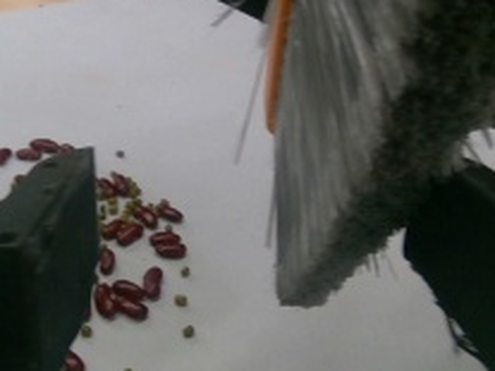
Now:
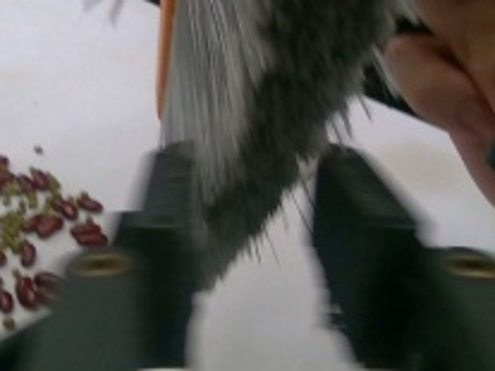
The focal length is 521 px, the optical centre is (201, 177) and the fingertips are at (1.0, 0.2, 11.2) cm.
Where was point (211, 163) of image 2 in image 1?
[338, 178]
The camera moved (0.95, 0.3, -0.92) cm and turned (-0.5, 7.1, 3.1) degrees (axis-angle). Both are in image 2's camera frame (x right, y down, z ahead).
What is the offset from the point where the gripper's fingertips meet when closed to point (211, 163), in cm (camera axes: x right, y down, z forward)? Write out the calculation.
In image 1: (338, 178)
Lens distortion: small
Corrected for the turn = (338, 178) rotated by (0.5, -7.1, -3.1) degrees = (271, 168)
Disparity in x = 271 - 211 = 60 px
Pixels from centre = 271 - 201 = 70 px
Depth = (focal length * move right - pixels from centre * move ahead) / disparity = (521 * 0.95 - 70 * (-0.92)) / 60 = (494.95 - (-64.4)) / 60 = 559.35 / 60 = 9.3 cm
Right of the camera = (x - centre x) * depth / focal length = (211 - 201) * 9.3 / 521 = 0.2 cm
Down from the camera = (y - centre y) * depth / focal length = (163 - 177) * 9.3 / 521 = -0.2 cm
Offset = (right, down, depth) - fingertips = (0.2, -0.2, 9.3) - (1.0, 0.2, 11.2) = (-0.8, -0.4, -1.9) cm
Between the fingers? yes
